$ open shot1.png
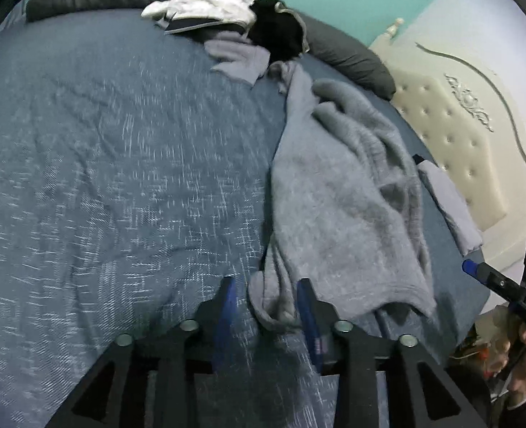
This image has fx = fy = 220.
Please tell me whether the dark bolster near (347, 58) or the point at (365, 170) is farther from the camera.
dark bolster near (347, 58)

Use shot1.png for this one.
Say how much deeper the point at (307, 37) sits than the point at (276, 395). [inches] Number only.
22.5

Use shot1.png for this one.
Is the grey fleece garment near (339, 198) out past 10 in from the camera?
no

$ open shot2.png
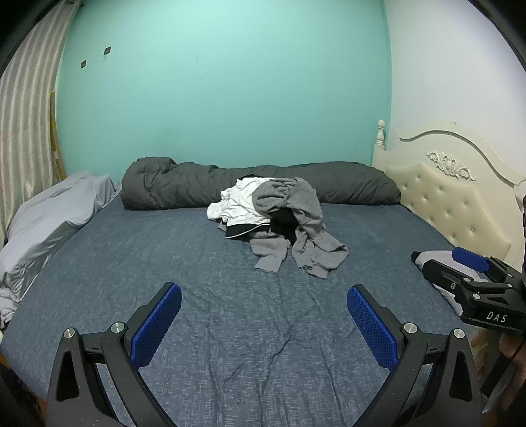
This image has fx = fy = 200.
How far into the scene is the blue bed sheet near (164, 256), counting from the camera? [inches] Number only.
27.7

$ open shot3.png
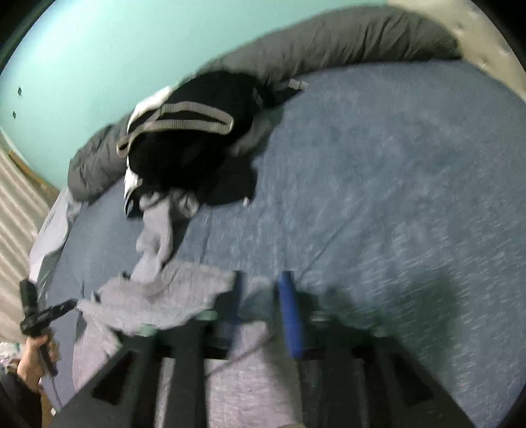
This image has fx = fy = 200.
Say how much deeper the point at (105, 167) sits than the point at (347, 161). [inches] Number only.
14.3

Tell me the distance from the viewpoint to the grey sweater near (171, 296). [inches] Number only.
8.9

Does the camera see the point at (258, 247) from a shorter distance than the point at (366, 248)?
no

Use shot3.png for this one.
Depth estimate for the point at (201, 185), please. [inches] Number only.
12.0

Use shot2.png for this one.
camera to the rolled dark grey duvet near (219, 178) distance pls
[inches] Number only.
44.3

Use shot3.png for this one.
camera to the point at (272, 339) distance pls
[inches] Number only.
6.5

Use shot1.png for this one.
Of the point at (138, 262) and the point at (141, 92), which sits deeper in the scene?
point at (141, 92)

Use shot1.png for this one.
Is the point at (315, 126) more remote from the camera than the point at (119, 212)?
yes

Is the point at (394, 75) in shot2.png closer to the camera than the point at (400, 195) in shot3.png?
no

